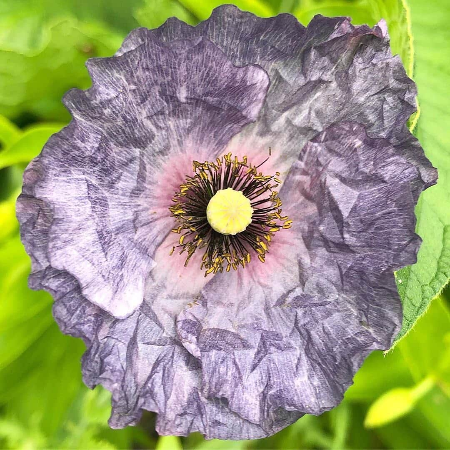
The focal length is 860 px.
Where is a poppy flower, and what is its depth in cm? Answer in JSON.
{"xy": [231, 219], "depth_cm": 15.1}
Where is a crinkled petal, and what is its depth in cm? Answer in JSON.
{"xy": [309, 79], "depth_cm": 14.2}
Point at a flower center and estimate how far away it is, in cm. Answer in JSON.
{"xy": [227, 213], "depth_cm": 15.1}
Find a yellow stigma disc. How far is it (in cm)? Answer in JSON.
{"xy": [229, 211], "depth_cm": 15.1}
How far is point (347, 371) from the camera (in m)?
0.14
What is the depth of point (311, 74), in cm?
14.2
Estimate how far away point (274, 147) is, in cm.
15.1
